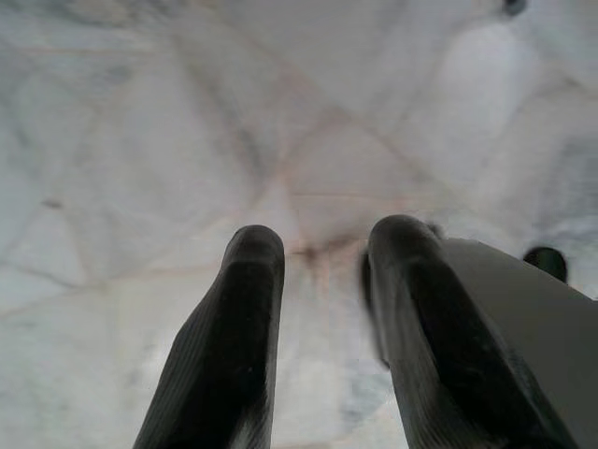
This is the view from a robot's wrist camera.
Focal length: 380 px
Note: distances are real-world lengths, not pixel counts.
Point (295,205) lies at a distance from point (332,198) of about 60 millimetres.
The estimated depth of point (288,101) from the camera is 625 millimetres.
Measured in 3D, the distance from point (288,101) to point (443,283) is 596 millimetres.
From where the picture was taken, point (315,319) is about 615 millimetres away.
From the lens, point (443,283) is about 68 millimetres away.
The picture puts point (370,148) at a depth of 614 millimetres.
